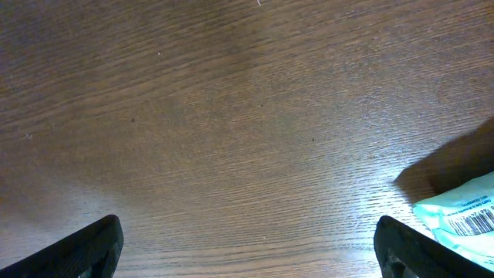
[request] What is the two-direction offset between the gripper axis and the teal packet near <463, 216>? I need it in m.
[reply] right: 0.136m, then down: 0.038m
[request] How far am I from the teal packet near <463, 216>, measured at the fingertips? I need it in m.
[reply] 0.150m
